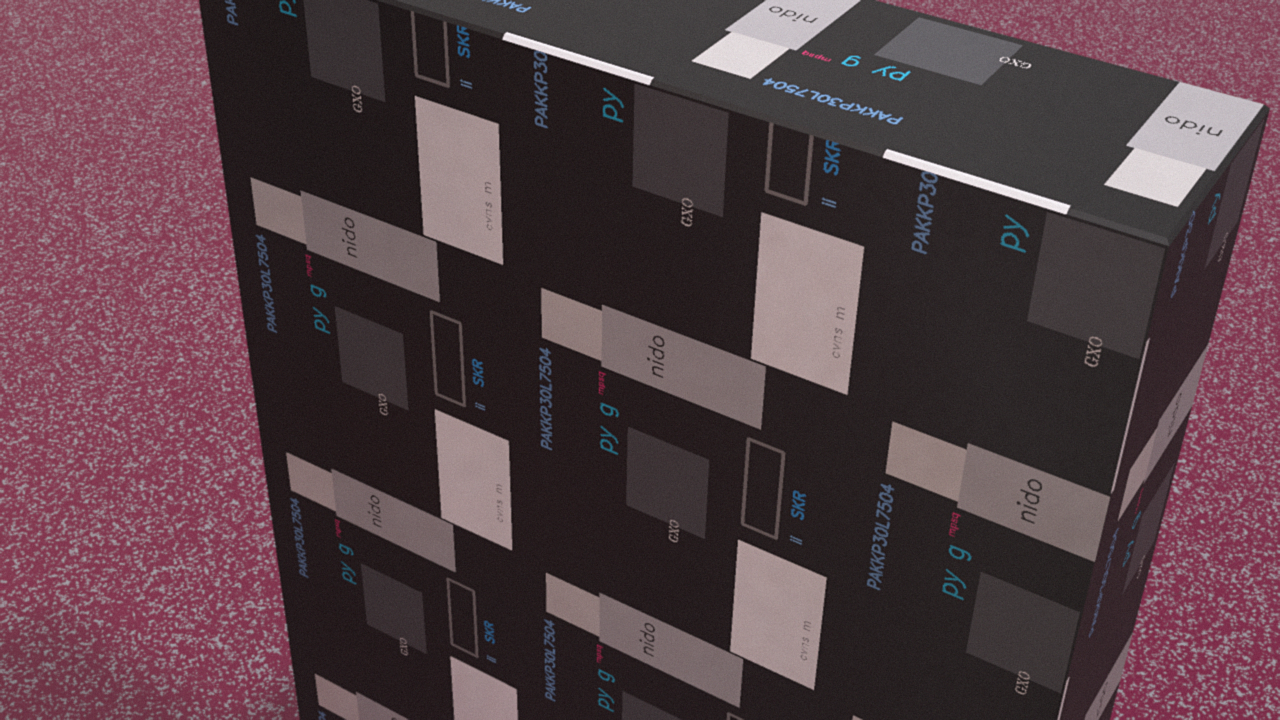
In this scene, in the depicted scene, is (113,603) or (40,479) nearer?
(113,603)

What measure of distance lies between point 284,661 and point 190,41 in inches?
18.60

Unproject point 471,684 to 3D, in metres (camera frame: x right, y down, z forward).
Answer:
(-0.042, 0.081, 0.435)

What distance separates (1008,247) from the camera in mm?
284

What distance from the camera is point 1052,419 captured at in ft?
0.973

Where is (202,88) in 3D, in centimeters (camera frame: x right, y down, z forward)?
(-22.5, -14.0, 89.3)

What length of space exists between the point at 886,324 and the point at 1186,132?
6.0 centimetres

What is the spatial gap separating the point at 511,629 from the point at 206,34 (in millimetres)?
154

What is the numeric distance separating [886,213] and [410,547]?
6.84 inches

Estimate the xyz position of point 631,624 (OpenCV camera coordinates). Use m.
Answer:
(-0.002, 0.059, 0.388)

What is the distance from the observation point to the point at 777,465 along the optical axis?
338 millimetres

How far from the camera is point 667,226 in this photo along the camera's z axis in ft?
1.058

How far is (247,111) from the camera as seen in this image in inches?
14.64

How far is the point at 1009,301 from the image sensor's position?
28.9 cm

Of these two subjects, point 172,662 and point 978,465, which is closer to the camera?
point 978,465

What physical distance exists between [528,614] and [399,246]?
3.78 inches

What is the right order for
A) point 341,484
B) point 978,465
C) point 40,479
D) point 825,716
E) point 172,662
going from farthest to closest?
point 40,479
point 172,662
point 341,484
point 825,716
point 978,465

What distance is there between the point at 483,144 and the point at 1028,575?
132 mm

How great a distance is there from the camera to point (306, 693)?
0.482 metres

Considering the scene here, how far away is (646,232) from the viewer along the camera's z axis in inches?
12.84

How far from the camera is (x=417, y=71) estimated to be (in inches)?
13.30

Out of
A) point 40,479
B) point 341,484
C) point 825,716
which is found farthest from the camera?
point 40,479

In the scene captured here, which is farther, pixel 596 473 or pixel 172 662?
pixel 172 662
